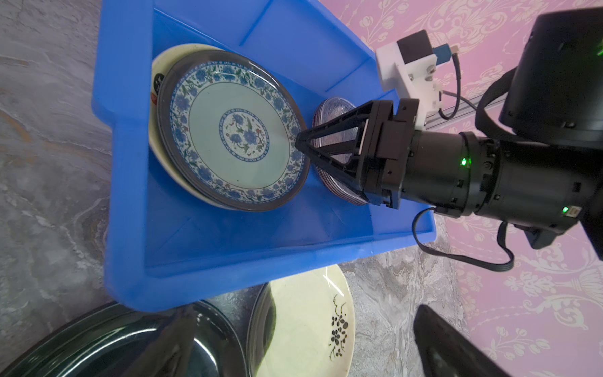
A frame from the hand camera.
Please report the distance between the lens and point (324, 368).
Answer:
25.5 cm.
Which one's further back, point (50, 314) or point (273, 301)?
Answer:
Point (273, 301).
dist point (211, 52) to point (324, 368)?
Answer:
33.1 cm.
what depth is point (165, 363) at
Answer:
7.9 cm.
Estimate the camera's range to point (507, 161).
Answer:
14.8 cm.
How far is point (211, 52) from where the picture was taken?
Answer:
21.4 cm.
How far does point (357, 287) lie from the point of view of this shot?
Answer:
33.4 cm.
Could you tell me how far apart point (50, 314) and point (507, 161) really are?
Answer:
29.8 cm.
